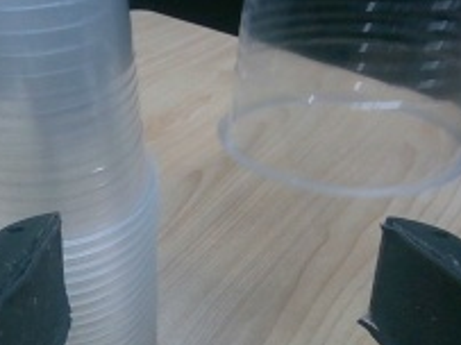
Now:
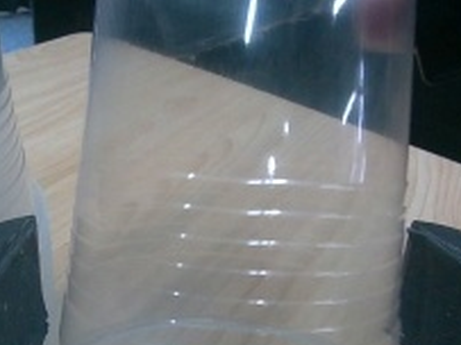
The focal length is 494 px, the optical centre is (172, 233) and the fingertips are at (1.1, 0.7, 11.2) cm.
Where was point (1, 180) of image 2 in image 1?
[124, 144]
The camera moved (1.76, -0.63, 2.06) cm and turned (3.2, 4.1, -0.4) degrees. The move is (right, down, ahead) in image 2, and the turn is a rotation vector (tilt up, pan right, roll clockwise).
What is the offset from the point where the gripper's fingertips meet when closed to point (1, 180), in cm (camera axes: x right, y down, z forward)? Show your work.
In image 1: (124, 144)
Lens distortion: small
Corrected for the turn = (124, 144) rotated by (-3.2, -4.1, 0.4) degrees = (89, 171)
Shift in x = 89 - 1 = 88 px
Pixels from centre = 89 - 172 = -83 px
Depth = (focal length * move right - pixels from centre * move ahead) / shift = (494 * 1.76 - (-83) * 2.06) / 88 = (869.44 - (-170.98)) / 88 = 1040.42 / 88 = 11.8 cm
Right of the camera = (x - centre x) * depth / focal length = (1 - 172) * 11.8 / 494 = -4.1 cm
Down from the camera = (y - centre y) * depth / focal length = (180 - 233) * 11.8 / 494 = -1.3 cm
Offset = (right, down, depth) - fingertips = (-4.1, -1.3, 11.8) - (1.1, 0.7, 11.2) = (-5.2, -2.0, 0.6) cm
Would the fingertips close on that exact spot? no
